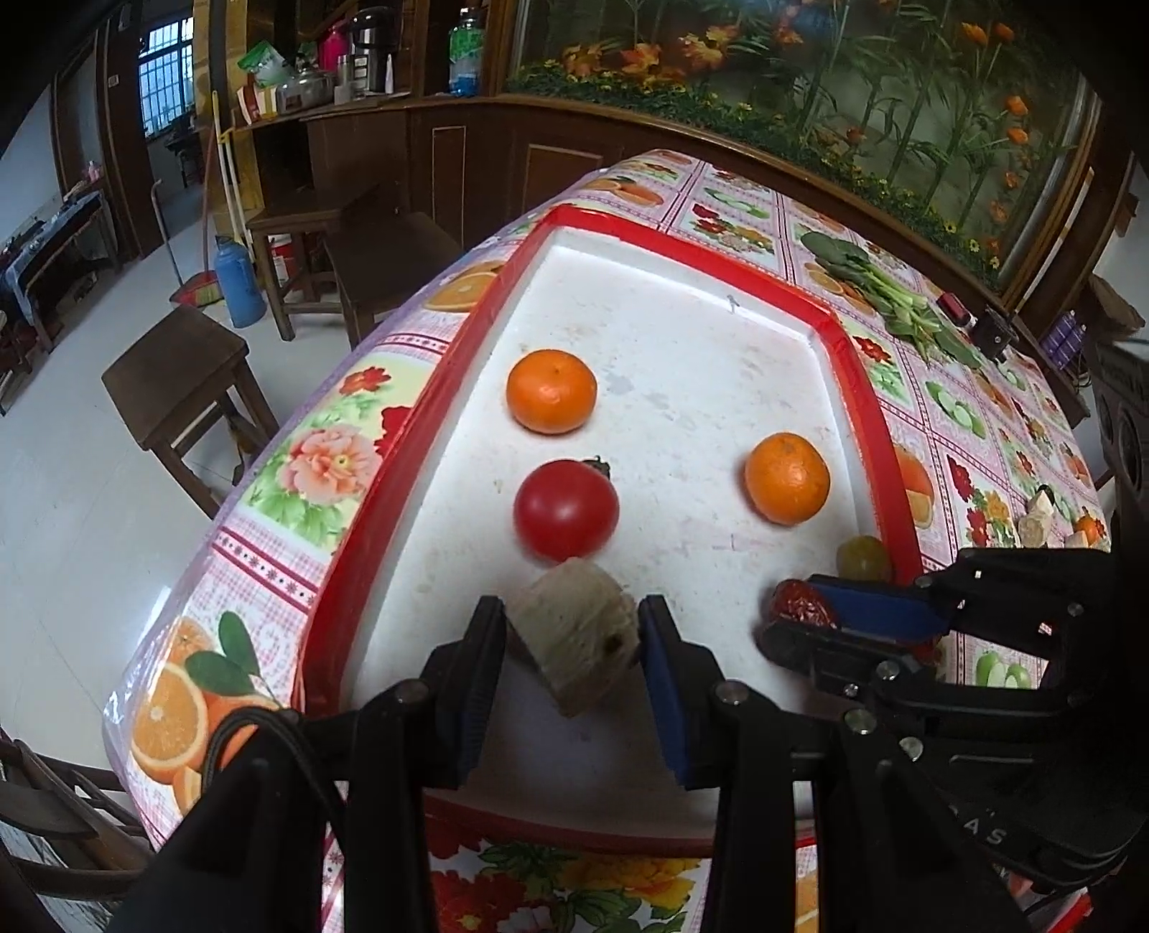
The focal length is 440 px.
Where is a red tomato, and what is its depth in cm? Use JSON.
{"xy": [566, 510], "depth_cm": 12.5}
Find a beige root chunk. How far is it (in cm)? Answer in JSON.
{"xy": [575, 639], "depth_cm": 9.9}
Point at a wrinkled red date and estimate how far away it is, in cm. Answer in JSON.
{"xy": [801, 601], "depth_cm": 13.1}
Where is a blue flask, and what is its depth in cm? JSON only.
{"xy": [239, 282], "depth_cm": 111.2}
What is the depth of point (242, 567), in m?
0.12
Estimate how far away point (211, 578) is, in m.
0.12
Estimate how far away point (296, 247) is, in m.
1.13
